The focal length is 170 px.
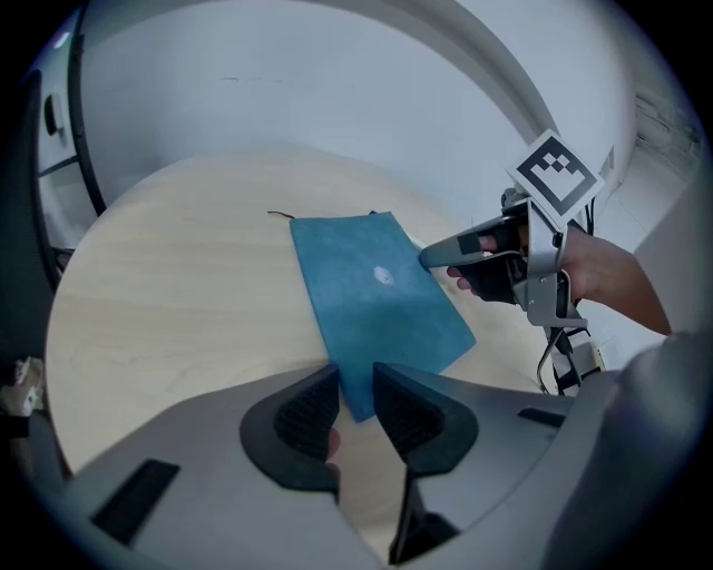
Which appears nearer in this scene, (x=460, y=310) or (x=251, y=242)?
(x=251, y=242)

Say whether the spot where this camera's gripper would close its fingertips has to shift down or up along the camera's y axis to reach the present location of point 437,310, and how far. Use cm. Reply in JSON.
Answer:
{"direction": "up", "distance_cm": 2.4}

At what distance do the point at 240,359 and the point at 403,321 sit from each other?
0.446 ft

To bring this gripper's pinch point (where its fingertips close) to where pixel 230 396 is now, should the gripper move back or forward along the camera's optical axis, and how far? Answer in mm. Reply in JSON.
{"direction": "back", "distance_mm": 54}

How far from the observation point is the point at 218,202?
19.0cm

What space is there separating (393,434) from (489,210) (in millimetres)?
1465

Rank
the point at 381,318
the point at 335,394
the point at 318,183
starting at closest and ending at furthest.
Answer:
1. the point at 335,394
2. the point at 381,318
3. the point at 318,183

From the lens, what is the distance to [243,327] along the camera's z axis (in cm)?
11.0

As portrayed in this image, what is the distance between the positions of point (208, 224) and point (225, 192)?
0.316 ft

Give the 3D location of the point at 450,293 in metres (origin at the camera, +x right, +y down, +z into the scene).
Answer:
(0.131, 0.015, 0.218)

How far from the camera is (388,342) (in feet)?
0.438

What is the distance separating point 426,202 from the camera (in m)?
0.530

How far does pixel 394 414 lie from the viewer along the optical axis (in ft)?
0.258

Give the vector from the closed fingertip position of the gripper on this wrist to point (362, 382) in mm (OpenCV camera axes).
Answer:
(-4, 23, 8)

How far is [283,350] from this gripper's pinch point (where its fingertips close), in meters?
0.061

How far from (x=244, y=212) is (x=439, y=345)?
0.923ft

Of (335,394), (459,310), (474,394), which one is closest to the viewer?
(474,394)

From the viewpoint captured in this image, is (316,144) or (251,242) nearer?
(251,242)

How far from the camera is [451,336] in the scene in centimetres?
15.9

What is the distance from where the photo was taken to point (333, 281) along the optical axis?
0.154 metres

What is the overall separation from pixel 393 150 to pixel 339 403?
90.6 cm

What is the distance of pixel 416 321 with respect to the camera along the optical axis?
0.156m

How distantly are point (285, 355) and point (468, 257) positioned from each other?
6.99 inches

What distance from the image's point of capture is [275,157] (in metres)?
0.386

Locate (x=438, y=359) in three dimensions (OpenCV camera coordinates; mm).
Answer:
(76, 71, 141)

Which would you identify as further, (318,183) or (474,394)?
(318,183)

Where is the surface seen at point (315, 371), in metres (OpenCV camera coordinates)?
(-0.026, 0.056, 0.099)
